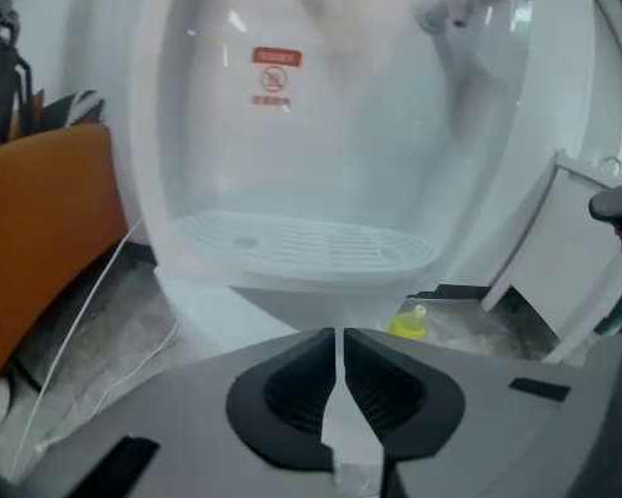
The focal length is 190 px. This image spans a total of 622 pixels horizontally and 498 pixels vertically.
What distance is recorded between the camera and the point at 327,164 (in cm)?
13.7

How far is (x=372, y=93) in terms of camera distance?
106 mm

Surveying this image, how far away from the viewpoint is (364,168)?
13.9 cm

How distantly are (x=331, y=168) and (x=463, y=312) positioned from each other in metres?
0.94

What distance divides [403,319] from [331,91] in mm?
507

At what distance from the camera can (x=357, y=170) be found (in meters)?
0.14

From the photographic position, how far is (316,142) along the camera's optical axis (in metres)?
0.13

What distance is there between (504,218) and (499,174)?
0.21 metres

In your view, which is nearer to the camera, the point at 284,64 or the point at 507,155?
the point at 284,64

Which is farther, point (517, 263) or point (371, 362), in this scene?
point (517, 263)

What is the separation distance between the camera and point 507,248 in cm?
58.7

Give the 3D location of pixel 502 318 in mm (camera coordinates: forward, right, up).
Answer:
(651, 959, -386)

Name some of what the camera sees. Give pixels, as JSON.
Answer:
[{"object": "orange seat", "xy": [31, 228]}]

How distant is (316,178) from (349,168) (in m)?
0.03

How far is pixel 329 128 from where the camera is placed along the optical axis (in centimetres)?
12.2

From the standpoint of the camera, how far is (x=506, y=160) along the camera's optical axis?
395mm

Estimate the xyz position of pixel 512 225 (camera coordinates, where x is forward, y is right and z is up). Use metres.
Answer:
(0.525, 0.840, 0.085)
